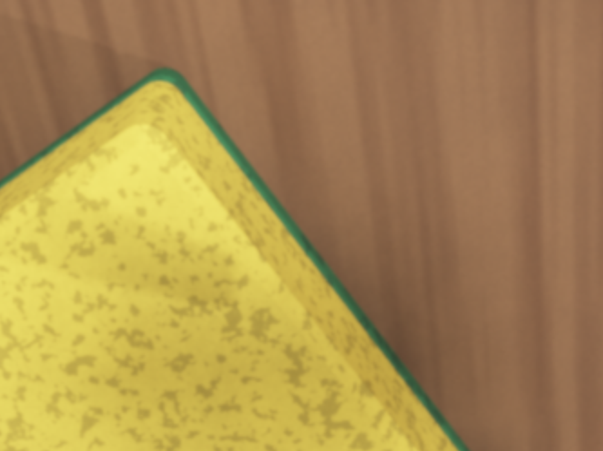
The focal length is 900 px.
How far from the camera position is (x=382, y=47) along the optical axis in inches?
5.52

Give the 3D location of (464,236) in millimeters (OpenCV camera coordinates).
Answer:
(28, 2, 155)

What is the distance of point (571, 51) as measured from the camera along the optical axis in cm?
14.1

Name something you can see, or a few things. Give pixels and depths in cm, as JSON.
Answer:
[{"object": "sponge", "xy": [174, 413], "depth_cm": 13.7}]

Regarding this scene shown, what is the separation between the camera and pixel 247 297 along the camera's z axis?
0.127 m

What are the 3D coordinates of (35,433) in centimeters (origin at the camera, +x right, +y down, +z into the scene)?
(-4.2, 3.3, 13.8)

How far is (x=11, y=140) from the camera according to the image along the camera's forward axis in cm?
14.6

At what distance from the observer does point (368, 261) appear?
157 millimetres

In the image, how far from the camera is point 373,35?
0.139 metres

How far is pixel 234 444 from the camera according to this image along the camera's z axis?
0.139 m

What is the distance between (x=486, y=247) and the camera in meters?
0.156
